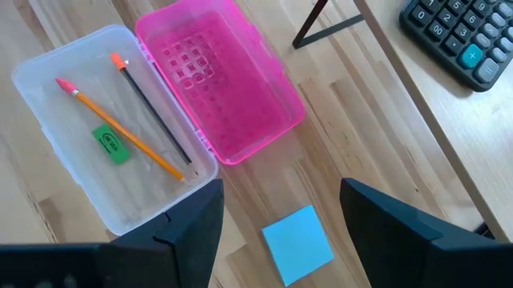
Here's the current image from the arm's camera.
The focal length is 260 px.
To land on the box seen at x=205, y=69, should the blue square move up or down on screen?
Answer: Up.
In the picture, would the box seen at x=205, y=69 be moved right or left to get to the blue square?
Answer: Right.
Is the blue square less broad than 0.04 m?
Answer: No.
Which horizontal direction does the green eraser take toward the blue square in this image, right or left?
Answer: Right.
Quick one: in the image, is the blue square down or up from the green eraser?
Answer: Down.
